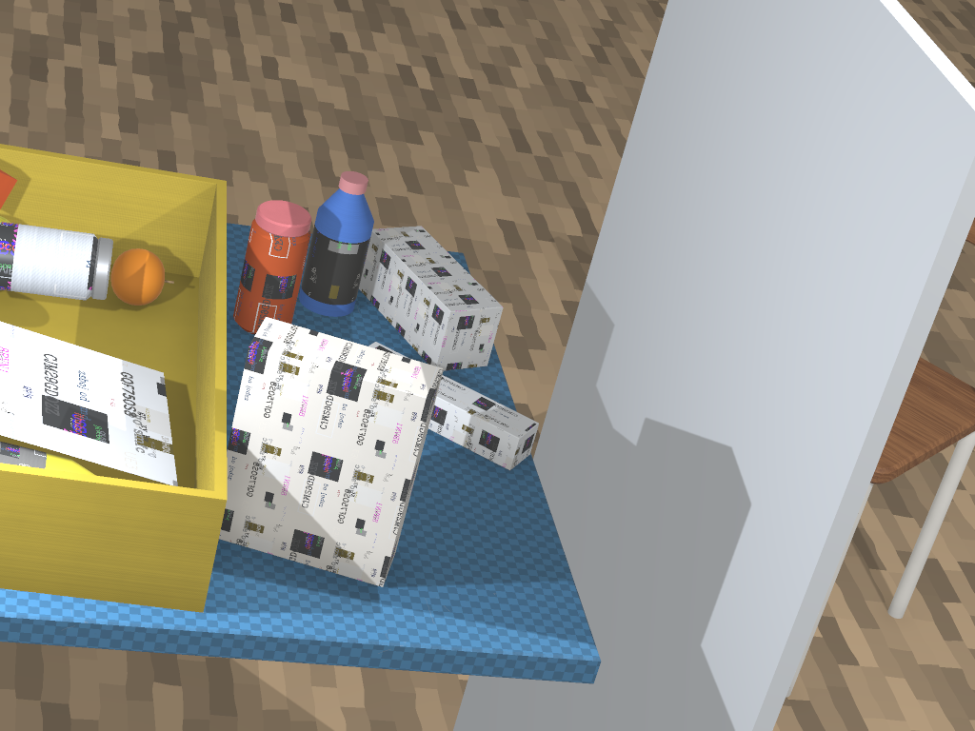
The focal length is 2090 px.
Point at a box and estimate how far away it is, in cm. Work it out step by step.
Location: (326, 449)
Opposite edges: (292, 560), (350, 342)
Apparent span = √((350 − 292)² + (560 − 342)²) = 226 px
True span ≈ 21.3 cm
Depth = focal length × true span ÷ apparent span = 2090 × 21.3 ÷ 226 = 197.0 cm
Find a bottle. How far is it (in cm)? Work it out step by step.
Location: (338, 249)
Opposite edges: (323, 314), (355, 173)
Apparent span = √((355 − 323)² + (314 − 173)²) = 145 px
True span ≈ 16.3 cm
Depth = focal length × true span ÷ apparent span = 2090 × 16.3 ÷ 145 = 234.9 cm
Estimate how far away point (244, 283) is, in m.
2.202
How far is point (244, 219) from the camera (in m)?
4.425
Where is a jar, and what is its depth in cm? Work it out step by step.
Location: (53, 262)
Opposite edges: (49, 295), (57, 229)
Apparent span = √((57 − 49)² + (295 − 229)²) = 66 px
True span ≈ 6.6 cm
Depth = focal length × true span ÷ apparent span = 2090 × 6.6 ÷ 66 = 209.0 cm
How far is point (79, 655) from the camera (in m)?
3.100
